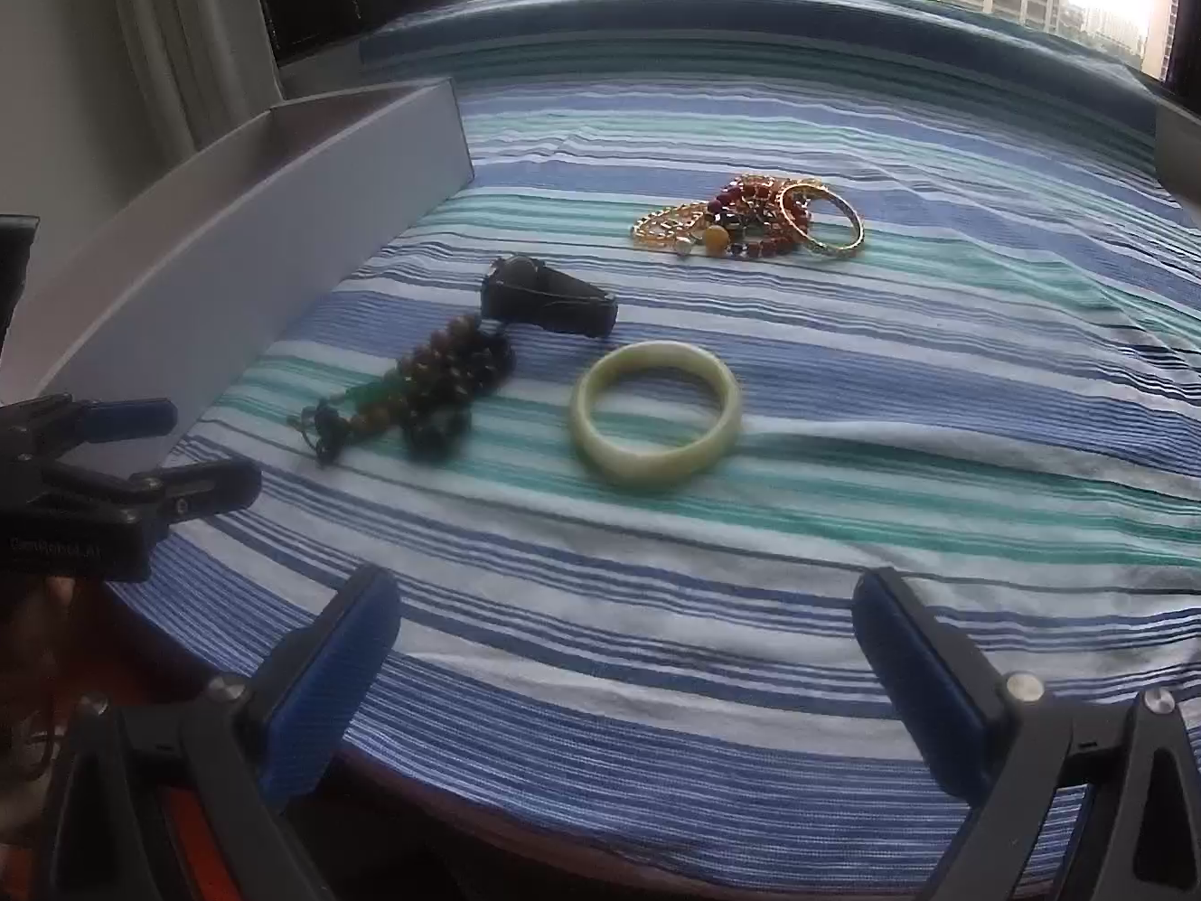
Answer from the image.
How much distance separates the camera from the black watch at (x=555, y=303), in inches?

Approximately 10.7 inches.

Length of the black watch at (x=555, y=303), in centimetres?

I'd guess 7.1 centimetres.

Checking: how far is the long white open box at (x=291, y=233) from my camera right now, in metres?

Estimated at 0.309 metres.

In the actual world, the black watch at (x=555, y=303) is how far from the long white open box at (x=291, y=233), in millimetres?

Somewhere around 201 millimetres.

